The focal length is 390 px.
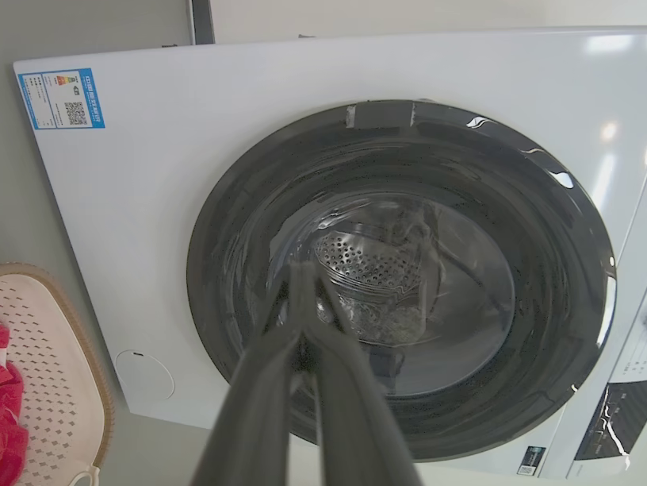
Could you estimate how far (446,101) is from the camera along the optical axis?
0.36 m

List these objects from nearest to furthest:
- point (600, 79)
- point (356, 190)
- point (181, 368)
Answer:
point (600, 79) → point (356, 190) → point (181, 368)

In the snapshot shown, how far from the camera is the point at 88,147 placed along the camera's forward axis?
458 mm

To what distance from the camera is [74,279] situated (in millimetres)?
560

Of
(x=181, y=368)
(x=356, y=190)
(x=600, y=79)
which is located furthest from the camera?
(x=181, y=368)

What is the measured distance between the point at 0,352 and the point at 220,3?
0.63 m

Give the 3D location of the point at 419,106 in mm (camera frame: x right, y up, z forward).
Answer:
(82, 118, 339)

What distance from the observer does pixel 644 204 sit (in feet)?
1.19

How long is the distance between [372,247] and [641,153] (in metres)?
0.28

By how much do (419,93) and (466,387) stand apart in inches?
13.91

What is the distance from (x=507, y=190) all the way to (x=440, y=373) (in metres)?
0.26

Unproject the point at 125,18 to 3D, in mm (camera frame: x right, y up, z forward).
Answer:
(-340, 386, 642)

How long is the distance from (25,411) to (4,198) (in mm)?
264

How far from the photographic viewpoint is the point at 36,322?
399 mm

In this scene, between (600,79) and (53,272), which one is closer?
(600,79)

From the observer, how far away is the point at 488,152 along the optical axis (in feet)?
1.16

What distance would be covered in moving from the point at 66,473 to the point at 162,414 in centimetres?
24.4

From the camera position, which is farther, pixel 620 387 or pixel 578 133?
pixel 620 387

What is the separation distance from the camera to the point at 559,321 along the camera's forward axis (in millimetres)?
413

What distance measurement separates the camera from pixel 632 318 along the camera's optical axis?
42.2cm

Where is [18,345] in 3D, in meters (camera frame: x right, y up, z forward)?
(-0.347, -0.116, 0.418)

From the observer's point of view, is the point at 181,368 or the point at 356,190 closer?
the point at 356,190

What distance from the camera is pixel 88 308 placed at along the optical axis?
588 mm
